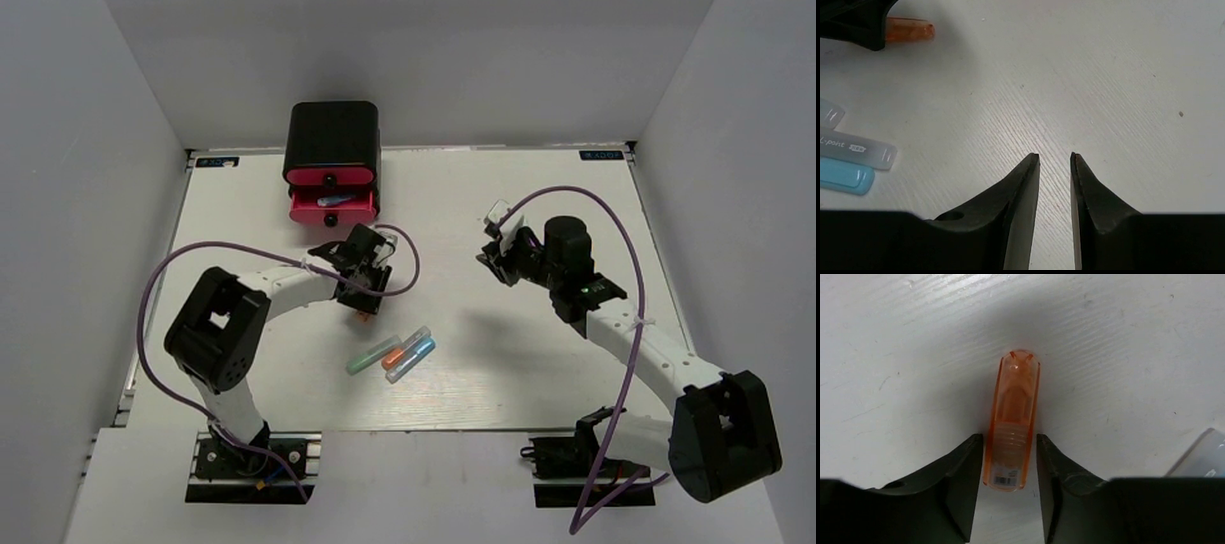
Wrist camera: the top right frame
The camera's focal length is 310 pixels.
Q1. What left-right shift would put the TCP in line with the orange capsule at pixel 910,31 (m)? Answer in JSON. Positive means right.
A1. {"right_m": -0.154}

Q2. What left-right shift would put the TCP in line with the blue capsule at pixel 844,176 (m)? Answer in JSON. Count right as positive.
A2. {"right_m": -0.179}

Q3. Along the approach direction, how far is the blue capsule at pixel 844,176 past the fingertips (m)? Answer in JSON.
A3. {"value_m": 0.045}

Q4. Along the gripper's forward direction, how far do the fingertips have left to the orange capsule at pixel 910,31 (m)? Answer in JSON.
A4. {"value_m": 0.188}

